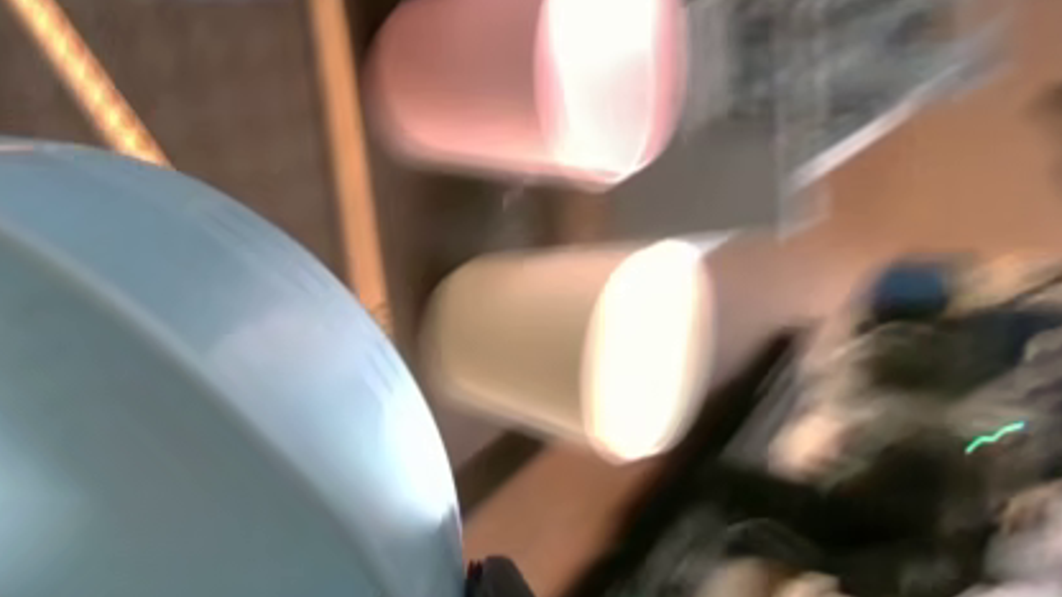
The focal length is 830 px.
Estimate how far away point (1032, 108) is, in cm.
78.4
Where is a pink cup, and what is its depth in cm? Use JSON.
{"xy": [529, 52], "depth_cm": 23.4}
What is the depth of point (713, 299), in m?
0.536
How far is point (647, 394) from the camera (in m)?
0.294
